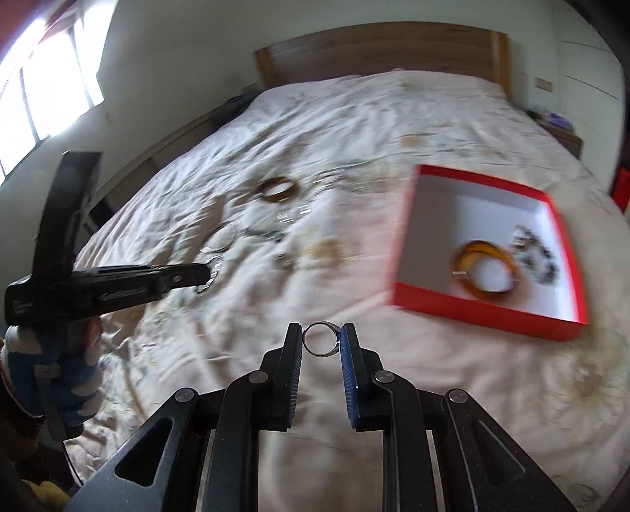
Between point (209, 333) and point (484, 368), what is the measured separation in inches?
10.57

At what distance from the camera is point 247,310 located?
252 mm

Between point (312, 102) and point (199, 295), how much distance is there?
3.545 feet

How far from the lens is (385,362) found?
18.3 centimetres

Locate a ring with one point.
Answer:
(321,340)

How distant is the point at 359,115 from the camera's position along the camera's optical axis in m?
0.66

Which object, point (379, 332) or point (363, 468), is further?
point (379, 332)

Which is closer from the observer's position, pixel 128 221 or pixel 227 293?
pixel 227 293

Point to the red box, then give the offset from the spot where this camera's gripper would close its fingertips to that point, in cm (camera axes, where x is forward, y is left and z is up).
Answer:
(488,315), offset (3.4, -13.8, -0.2)

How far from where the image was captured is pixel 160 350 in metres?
0.24

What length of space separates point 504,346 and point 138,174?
1884mm

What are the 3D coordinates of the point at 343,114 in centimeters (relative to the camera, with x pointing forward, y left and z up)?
(68.6, -7.4, 50.8)

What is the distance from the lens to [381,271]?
0.25 m

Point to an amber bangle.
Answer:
(486, 272)

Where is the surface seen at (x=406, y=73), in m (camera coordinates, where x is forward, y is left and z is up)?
(0.944, -0.463, 1.059)

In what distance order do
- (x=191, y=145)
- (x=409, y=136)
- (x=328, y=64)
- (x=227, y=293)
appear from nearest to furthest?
1. (x=227, y=293)
2. (x=409, y=136)
3. (x=328, y=64)
4. (x=191, y=145)

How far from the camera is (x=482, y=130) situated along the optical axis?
46.8 cm

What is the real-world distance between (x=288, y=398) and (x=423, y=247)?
0.758 ft

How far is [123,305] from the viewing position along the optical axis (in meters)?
0.10

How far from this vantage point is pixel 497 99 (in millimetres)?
741
